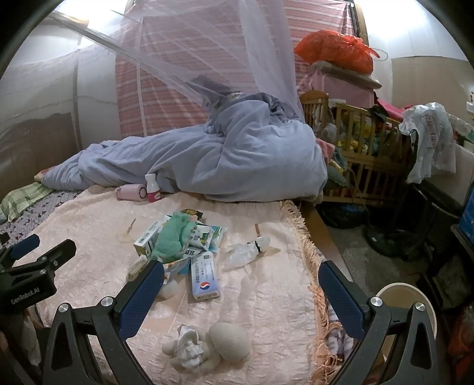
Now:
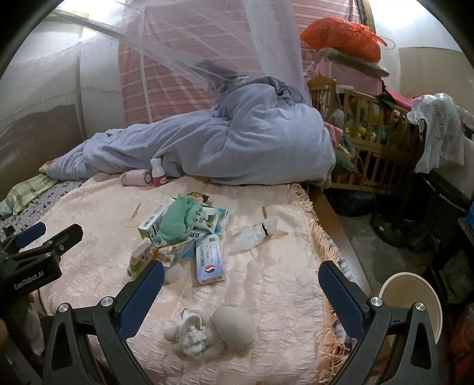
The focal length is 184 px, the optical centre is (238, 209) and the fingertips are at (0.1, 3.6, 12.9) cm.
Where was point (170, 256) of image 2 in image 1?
[166, 274]
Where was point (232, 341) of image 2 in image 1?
[228, 354]
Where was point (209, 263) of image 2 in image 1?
[204, 280]
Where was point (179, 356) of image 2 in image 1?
[177, 369]
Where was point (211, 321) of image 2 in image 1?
[208, 336]
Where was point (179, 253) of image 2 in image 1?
[175, 270]
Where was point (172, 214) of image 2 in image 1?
[167, 232]
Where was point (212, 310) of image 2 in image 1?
[208, 326]
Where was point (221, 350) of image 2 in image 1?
[217, 363]
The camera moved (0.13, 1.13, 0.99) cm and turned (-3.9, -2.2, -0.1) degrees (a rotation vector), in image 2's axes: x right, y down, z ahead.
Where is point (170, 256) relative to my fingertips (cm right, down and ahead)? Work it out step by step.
In image 1: (166, 274)
Lens distortion: too large to triangulate
Depth by eye ≈ 26.2 cm
Right of the camera ≈ -10.4 cm
Down from the camera ≈ 7.2 cm
From the fingertips = (right, down, depth) − fingertips = (-10.4, 7.2, 26.2) − (0.1, 3.6, 12.9) = (-10.5, 3.6, 13.3) cm
Between the fingers? no
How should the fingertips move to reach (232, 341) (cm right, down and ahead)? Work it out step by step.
In image 1: (228, 354)
Lens distortion: too large to triangulate
Depth by eye ≈ 16.9 cm
Right of the camera ≈ -0.6 cm
Down from the camera ≈ 14.9 cm
From the fingertips = (right, down, depth) − fingertips = (-0.6, 14.9, 16.9) − (0.1, 3.6, 12.9) = (-0.7, 11.3, 4.0) cm
Between the fingers? no
